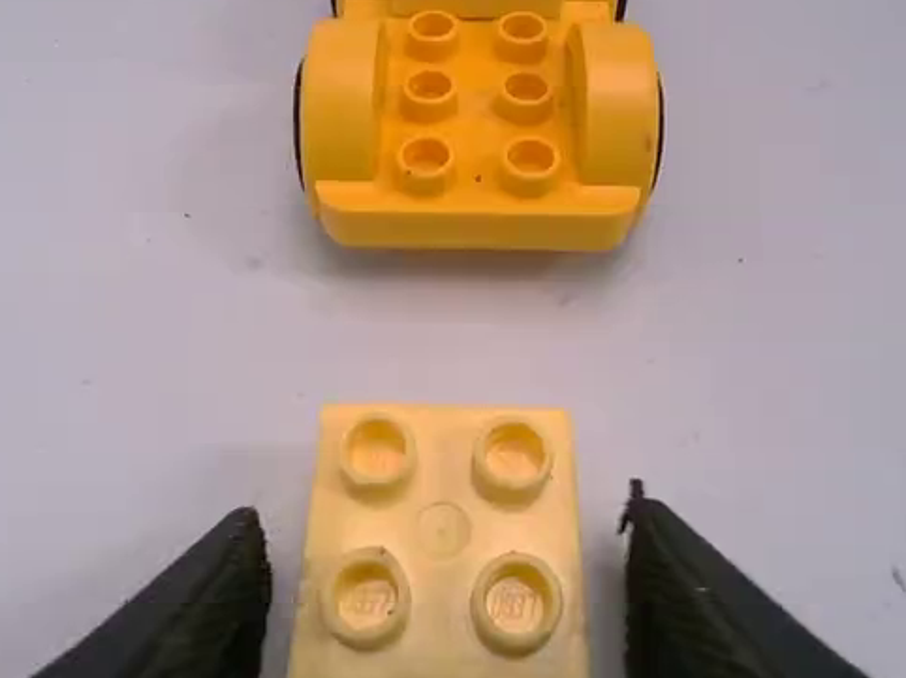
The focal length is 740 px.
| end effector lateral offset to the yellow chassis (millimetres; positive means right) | 5 |
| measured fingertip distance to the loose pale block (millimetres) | 13 |
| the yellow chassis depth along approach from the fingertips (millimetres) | 49 |
